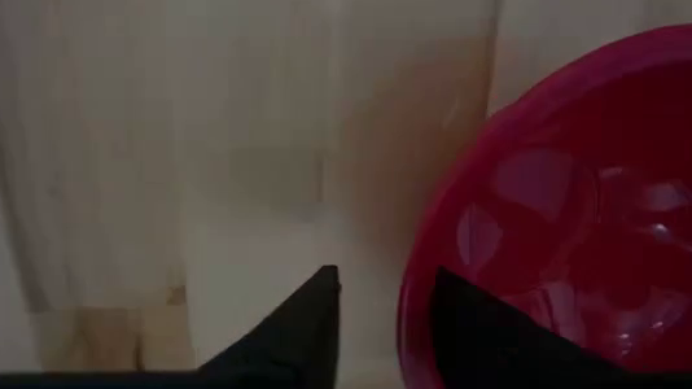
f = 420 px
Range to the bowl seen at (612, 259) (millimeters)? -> Seen from the camera, the bowl seen at (612, 259) lies at a depth of 123 millimeters.
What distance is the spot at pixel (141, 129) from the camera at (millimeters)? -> The range from the camera to the spot at pixel (141, 129) is 124 millimeters.
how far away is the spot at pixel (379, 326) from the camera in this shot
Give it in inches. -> Seen from the camera, the spot at pixel (379, 326) lies at a depth of 6.3 inches.
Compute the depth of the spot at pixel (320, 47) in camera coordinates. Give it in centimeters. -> In this image, the depth of the spot at pixel (320, 47) is roughly 12.5 centimeters.
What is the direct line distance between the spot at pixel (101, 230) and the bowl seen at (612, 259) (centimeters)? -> The segment joining the spot at pixel (101, 230) and the bowl seen at (612, 259) has a length of 15.6 centimeters.
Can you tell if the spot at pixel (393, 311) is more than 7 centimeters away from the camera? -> yep
